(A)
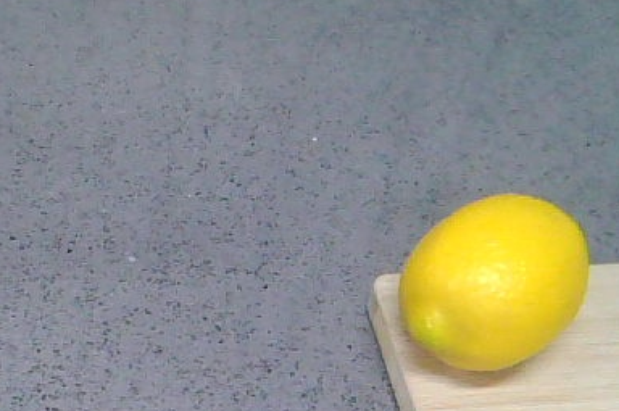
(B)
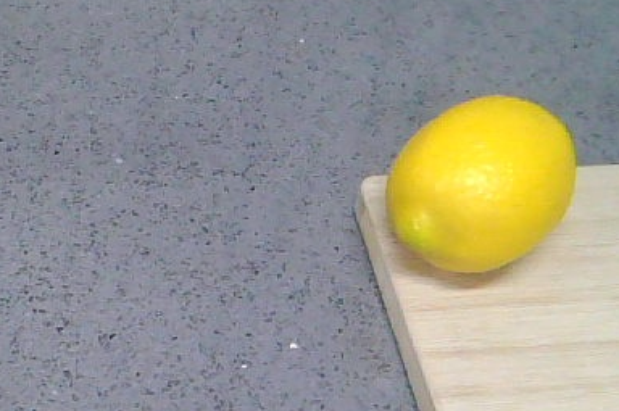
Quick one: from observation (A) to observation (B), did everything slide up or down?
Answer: up
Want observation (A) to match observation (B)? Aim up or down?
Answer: down
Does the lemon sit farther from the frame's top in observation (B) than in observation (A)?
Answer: no
